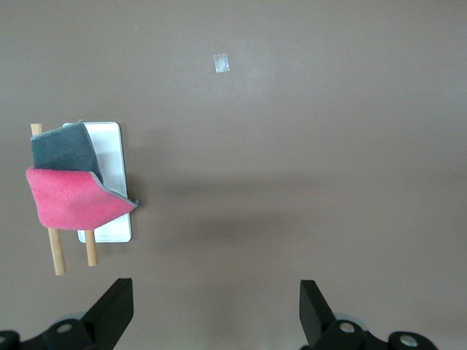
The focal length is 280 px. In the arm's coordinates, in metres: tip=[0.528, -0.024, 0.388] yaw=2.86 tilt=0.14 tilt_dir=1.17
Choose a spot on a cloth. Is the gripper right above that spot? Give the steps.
Cloth: pixel (74, 200)
Going straight down, the gripper lands at: (233, 163)
Error right in the image ≈ -0.240 m
Error up in the image ≈ -0.027 m
Image right, in the arm's axes = (cos(yaw), sin(yaw)) = (cos(2.86), sin(2.86)) = (-0.961, 0.278)
Image up, in the arm's axes = (-sin(yaw), cos(yaw)) = (-0.278, -0.961)
Move = error right × image right + error up × image up = -0.240 × (-0.961, 0.278) + (-0.027) × (-0.278, -0.961) = (0.238, -0.041) m
Goal = tip + move = (0.528, -0.024) + (0.238, -0.041) = (0.766, -0.065) m
Distance to move = √(0.238² + (-0.041)²) = 0.242 m
Lined up (within 0.02 m)? 0.242 ≥ 0.02, so no
